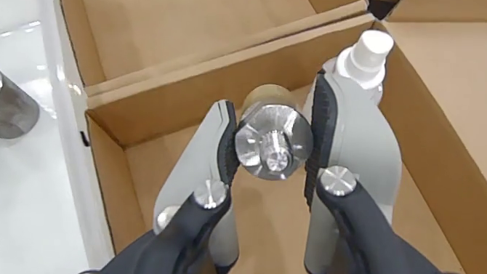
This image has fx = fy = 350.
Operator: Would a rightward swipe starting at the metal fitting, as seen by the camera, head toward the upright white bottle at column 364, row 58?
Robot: yes
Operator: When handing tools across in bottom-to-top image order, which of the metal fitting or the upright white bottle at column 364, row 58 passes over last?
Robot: the upright white bottle
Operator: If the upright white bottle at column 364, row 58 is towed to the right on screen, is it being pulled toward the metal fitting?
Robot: no
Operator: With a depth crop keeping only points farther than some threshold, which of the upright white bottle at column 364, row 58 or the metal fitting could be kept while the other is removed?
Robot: the upright white bottle
